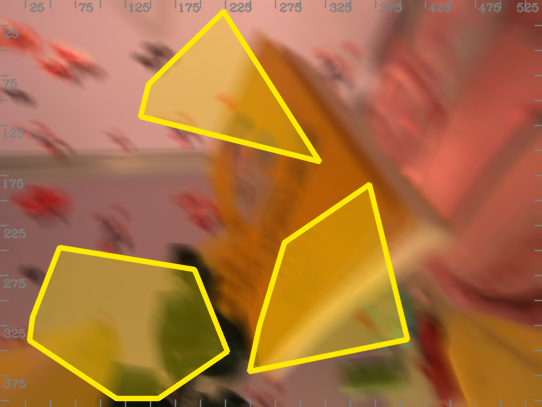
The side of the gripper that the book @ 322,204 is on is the right.
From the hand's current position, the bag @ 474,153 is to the right.
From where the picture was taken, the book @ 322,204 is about 15.9 cm away.
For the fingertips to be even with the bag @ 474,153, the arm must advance 22.8 cm.
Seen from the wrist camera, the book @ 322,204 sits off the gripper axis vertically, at 0.5 cm up.
